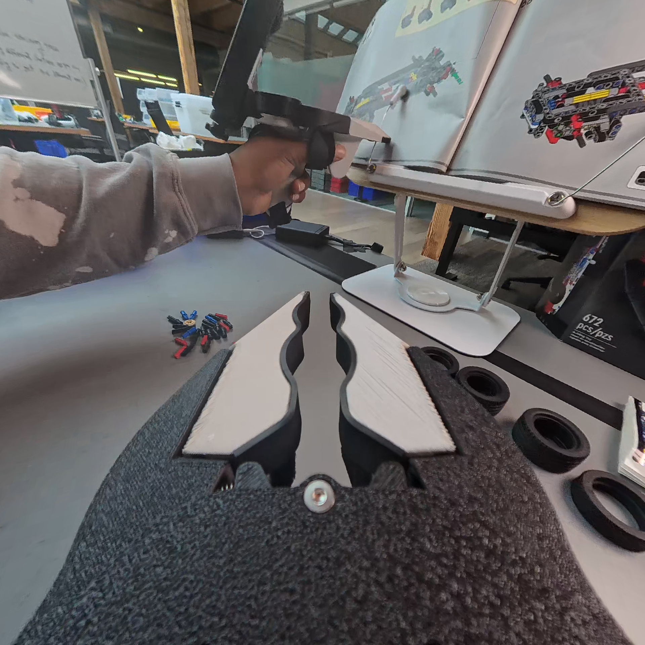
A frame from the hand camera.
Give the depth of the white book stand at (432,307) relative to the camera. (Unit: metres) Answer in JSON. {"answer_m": 0.376}
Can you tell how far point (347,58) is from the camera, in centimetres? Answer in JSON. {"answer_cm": 405.8}
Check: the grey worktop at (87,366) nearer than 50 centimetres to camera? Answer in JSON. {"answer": true}
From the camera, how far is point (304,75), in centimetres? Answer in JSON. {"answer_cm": 461.6}
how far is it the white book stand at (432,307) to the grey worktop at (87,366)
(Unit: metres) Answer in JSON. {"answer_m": 0.396}
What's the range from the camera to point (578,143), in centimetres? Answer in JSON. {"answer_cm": 22.2}
